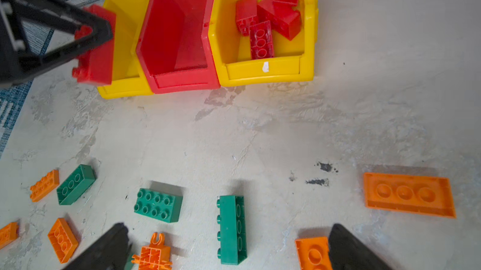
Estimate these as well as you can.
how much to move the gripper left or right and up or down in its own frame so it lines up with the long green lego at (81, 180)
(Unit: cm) 24.9cm left, then 15.1cm down
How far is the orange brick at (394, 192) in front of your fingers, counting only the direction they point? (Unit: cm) 8.2cm
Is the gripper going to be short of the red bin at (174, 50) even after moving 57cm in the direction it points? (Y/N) N
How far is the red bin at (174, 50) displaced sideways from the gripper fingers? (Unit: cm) 9.2cm left
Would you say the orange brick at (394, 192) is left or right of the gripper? right
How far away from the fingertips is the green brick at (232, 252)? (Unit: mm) 139mm
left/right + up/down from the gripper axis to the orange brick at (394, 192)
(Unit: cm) 15.9cm right, then 5.4cm down
